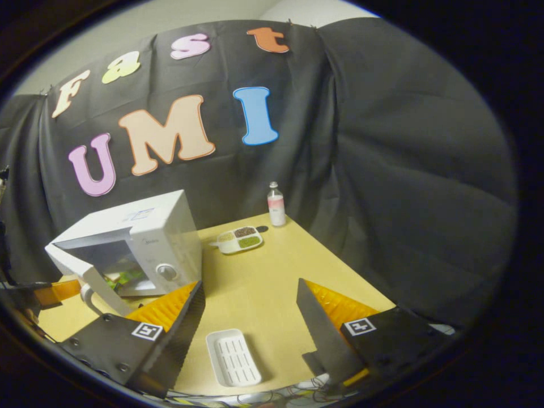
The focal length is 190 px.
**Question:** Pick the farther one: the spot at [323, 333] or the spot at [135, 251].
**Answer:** The spot at [135, 251] sits farther back.

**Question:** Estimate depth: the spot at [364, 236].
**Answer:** Looks like 33.2 inches.

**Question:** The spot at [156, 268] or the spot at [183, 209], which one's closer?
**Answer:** The spot at [156, 268], by the look of it.

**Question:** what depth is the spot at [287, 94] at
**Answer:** I'd estimate 27.3 inches.

